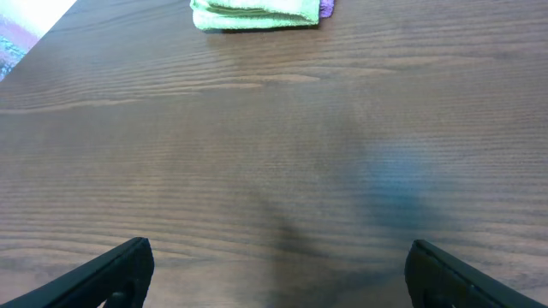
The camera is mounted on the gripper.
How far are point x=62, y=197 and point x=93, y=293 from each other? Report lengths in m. ~0.266 m
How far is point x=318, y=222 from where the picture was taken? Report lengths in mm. ~202 mm
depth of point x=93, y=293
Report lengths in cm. ~6.7 cm
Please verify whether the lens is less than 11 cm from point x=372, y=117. no
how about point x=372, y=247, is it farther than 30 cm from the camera no
